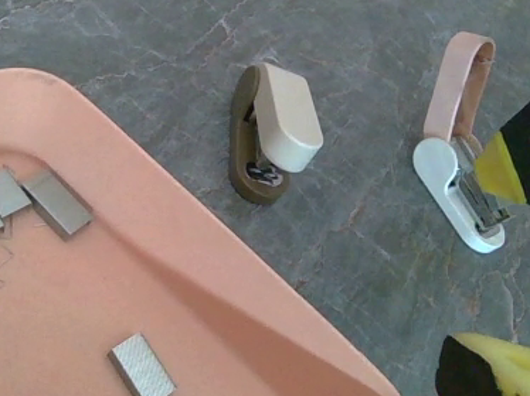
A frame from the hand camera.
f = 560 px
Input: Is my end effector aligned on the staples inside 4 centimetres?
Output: no
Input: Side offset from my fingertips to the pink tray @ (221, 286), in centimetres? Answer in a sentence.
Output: The lateral offset of the pink tray from the gripper fingertips is 0.5 centimetres right.
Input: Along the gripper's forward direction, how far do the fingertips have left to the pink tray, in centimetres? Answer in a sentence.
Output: The fingertips would draw even with the pink tray after a forward move of 8.5 centimetres.
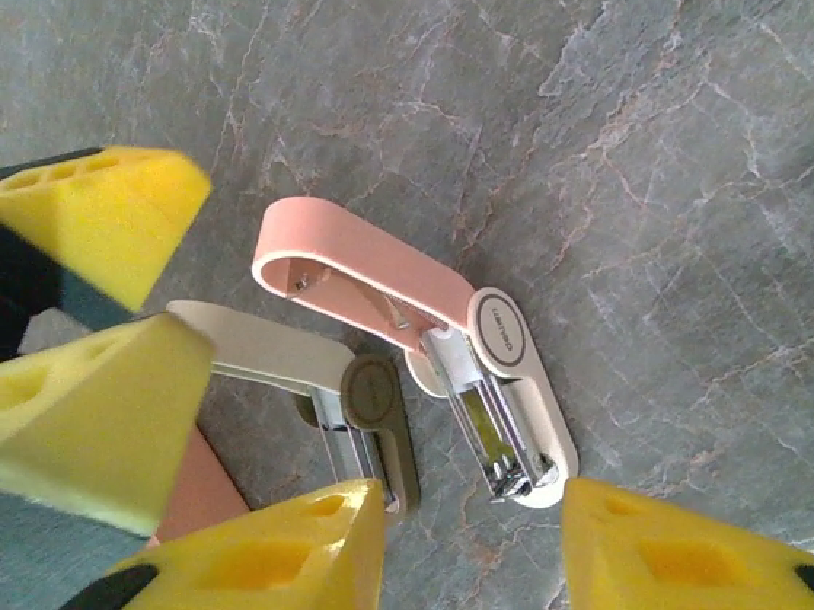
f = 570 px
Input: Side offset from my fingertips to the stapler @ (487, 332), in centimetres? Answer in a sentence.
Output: The lateral offset of the stapler @ (487, 332) from the gripper fingertips is 0.4 centimetres right.
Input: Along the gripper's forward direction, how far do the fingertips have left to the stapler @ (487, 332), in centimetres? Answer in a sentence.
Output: The fingertips would draw even with the stapler @ (487, 332) after a forward move of 6.3 centimetres.
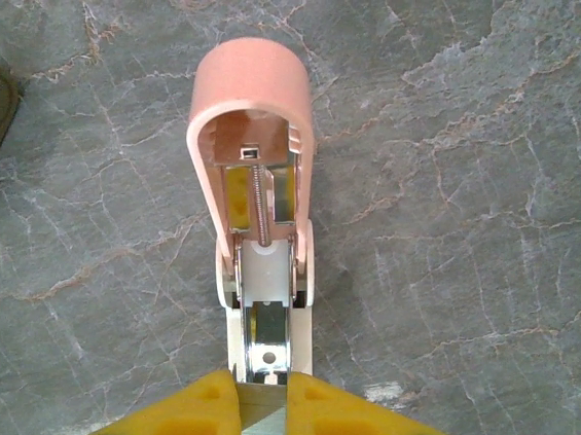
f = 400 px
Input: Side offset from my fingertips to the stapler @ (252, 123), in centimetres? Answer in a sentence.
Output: The lateral offset of the stapler @ (252, 123) from the gripper fingertips is 0.3 centimetres left.
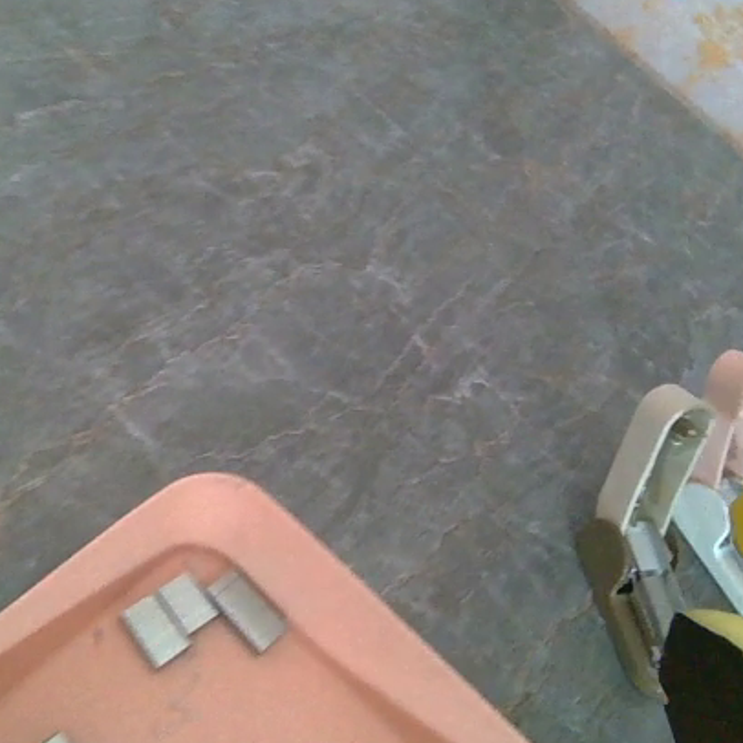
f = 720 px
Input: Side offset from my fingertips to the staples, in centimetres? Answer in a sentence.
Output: The lateral offset of the staples from the gripper fingertips is 3.7 centimetres left.
